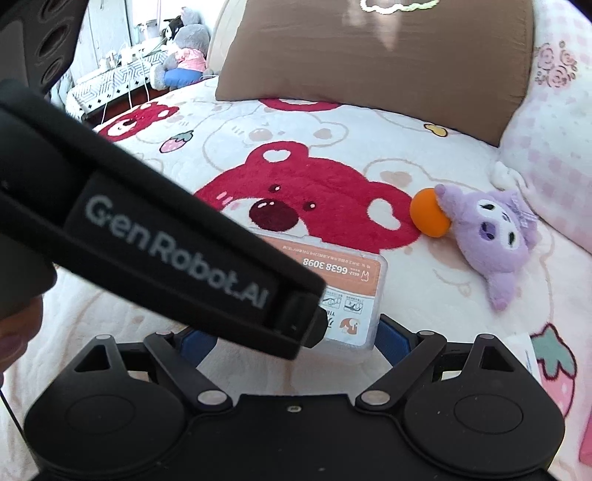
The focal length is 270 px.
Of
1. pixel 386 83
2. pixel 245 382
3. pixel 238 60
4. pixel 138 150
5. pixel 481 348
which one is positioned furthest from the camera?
pixel 238 60

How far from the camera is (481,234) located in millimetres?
172

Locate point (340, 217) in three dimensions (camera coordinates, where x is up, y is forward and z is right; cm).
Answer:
(3.4, 24.4, 4.3)

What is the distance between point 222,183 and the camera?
12.16 inches

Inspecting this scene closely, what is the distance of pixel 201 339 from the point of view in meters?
0.11

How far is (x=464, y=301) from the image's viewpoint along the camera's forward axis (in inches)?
6.76

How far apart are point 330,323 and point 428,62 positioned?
0.38m

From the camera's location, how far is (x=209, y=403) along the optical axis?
5.3 centimetres

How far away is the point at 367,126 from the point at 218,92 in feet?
1.30

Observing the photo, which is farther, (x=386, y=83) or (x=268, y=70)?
(x=268, y=70)

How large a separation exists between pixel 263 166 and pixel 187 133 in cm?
23.2

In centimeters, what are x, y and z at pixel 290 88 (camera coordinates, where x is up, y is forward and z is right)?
(31.7, 45.7, -0.7)

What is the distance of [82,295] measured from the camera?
20.0cm

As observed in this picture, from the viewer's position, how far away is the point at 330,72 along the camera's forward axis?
388mm

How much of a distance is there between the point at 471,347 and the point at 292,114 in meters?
0.44

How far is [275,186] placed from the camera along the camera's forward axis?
0.29 meters

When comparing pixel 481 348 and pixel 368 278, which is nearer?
pixel 481 348

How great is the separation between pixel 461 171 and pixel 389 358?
0.27 m

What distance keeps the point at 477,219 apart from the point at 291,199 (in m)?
0.17

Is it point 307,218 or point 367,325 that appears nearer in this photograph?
point 367,325

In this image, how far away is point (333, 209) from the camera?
0.25m

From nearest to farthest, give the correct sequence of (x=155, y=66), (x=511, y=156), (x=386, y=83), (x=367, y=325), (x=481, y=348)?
(x=481, y=348)
(x=367, y=325)
(x=511, y=156)
(x=386, y=83)
(x=155, y=66)

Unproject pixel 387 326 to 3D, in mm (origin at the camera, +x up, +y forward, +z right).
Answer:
(-31, 110, 40)
